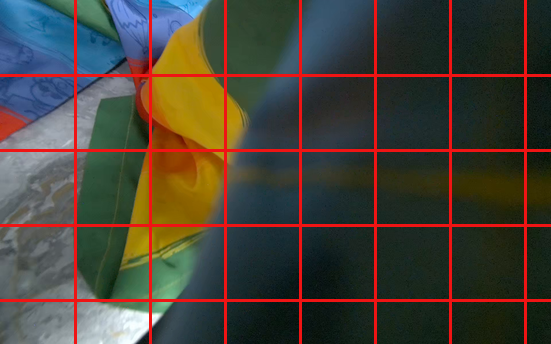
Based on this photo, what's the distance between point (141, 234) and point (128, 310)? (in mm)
45 mm
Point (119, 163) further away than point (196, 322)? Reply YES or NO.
YES
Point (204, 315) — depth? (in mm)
72 mm
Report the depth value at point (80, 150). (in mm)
146 mm
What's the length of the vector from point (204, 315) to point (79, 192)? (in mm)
134 mm
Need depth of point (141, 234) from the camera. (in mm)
134 mm
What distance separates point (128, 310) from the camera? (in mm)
127 mm
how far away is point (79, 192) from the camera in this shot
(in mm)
138 mm
